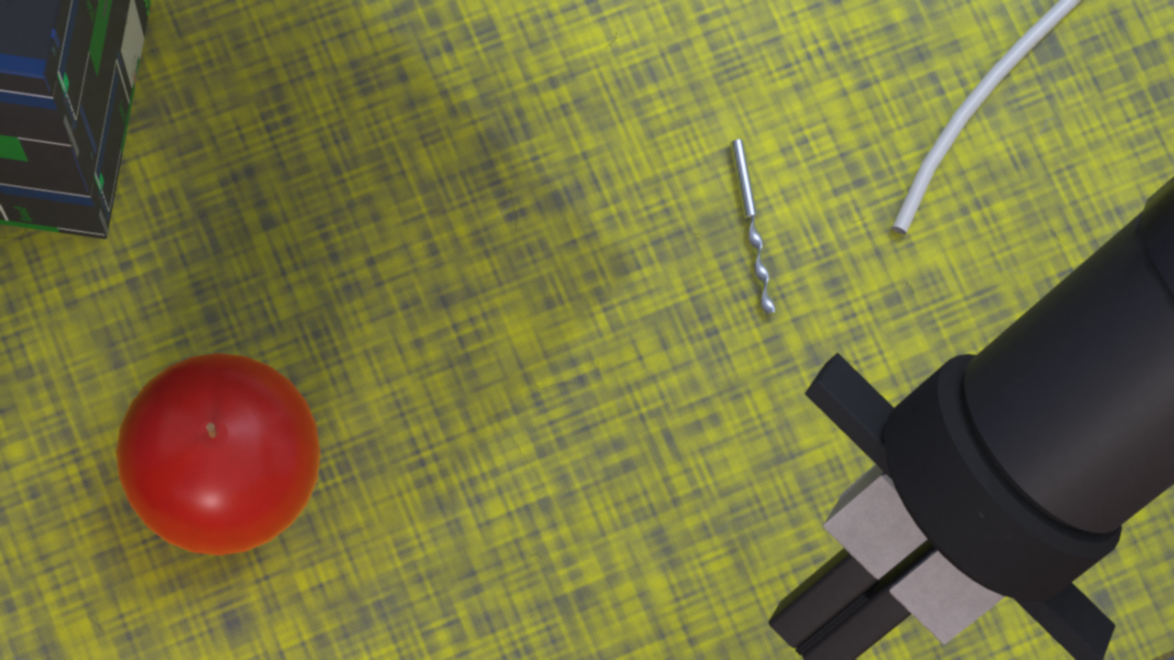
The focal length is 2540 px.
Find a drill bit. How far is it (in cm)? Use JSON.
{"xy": [750, 218], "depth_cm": 89.0}
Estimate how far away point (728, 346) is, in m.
0.882
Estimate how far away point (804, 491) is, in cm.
87.1
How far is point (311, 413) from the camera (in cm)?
82.9
